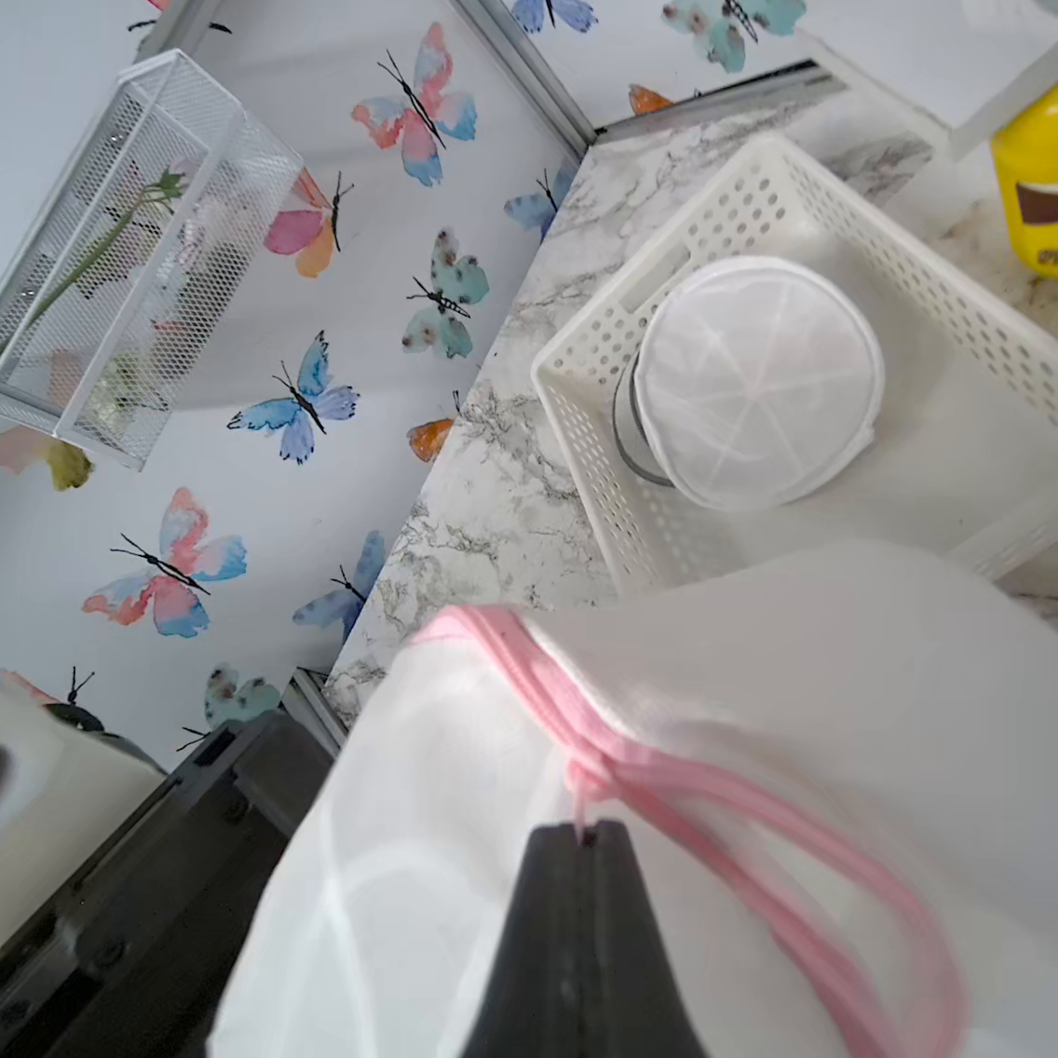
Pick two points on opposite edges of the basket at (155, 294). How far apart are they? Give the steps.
Actual size ≈ 16.7 cm
Edges: (44, 209), (223, 308)
Size in the image = √((223 − 44)² + (308 − 209)²) = 205 px
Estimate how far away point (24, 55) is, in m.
0.51
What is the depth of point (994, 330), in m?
0.33
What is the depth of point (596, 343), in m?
0.54
